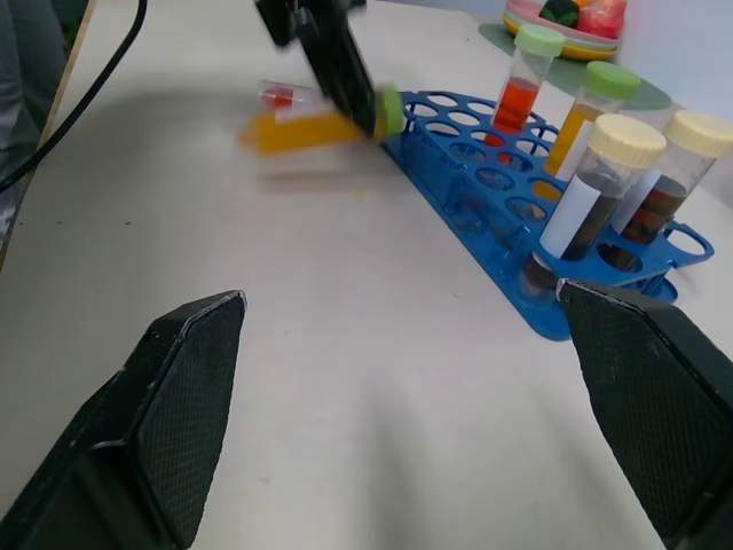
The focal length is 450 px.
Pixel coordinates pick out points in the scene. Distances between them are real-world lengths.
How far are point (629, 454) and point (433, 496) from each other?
126 mm

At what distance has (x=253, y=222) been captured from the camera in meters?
0.29

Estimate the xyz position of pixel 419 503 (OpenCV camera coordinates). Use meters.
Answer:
(0.024, 0.094, 0.181)

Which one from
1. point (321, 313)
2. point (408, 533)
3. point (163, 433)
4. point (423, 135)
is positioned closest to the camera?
point (163, 433)

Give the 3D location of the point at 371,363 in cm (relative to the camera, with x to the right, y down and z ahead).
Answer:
(0.5, 4.7, 22.9)

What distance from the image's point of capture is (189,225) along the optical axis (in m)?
0.28

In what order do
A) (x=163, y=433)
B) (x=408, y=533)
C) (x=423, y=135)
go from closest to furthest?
(x=163, y=433)
(x=408, y=533)
(x=423, y=135)

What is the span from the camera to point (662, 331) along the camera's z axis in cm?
7.0

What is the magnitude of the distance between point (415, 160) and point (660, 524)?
0.32 meters

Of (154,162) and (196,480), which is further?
(154,162)

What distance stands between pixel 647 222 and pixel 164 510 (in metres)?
0.30

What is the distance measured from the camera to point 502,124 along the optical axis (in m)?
0.37

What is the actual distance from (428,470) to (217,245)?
171 mm

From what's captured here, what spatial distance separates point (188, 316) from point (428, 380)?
17.0 cm

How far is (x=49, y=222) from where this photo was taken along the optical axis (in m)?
0.26

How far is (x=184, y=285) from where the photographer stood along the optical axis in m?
0.24

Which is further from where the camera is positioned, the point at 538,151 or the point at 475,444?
the point at 538,151

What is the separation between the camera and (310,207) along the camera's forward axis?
316 mm

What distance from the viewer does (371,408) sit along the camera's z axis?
21.0 centimetres

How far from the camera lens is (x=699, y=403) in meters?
0.06

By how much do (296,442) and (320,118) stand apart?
209mm

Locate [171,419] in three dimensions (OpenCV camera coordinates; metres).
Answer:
(-0.027, 0.021, 0.064)

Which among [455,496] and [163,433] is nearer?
[163,433]
